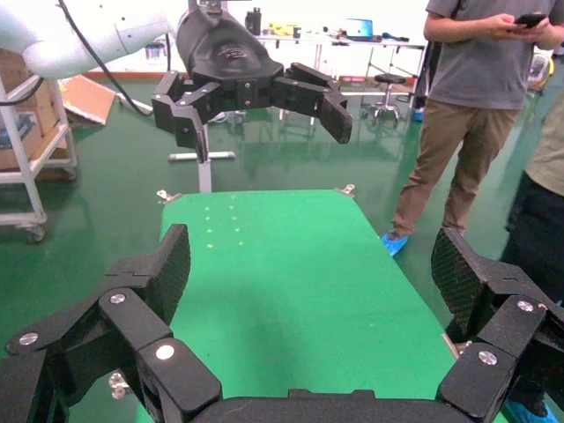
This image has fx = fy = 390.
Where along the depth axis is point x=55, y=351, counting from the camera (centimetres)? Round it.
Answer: 9 cm
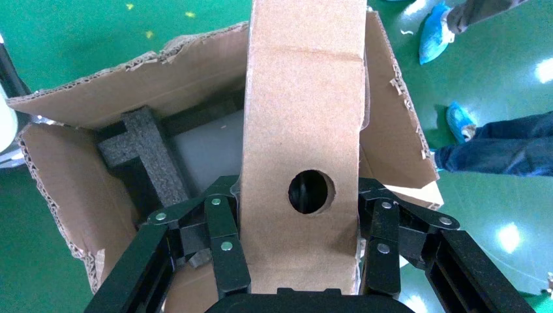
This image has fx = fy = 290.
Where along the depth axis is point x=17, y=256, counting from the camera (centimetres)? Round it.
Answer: 107 cm
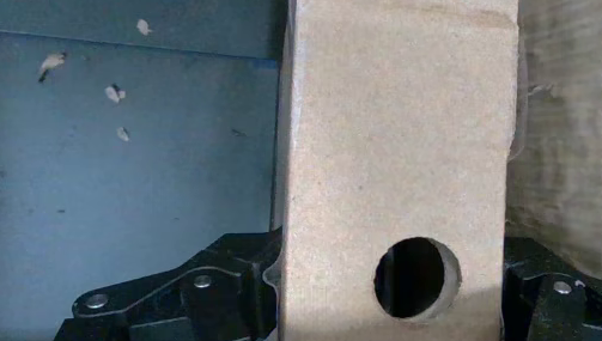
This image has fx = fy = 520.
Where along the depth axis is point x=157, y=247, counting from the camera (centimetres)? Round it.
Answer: 30 cm
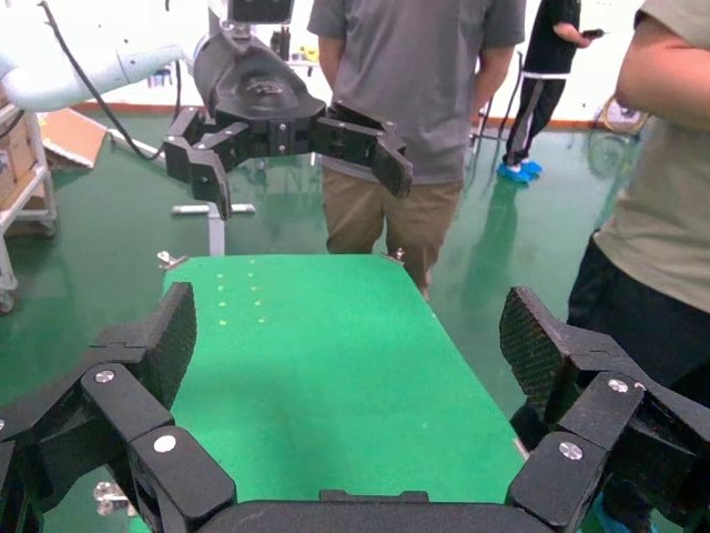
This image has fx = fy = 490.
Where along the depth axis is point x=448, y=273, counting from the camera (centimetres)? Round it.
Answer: 267 cm
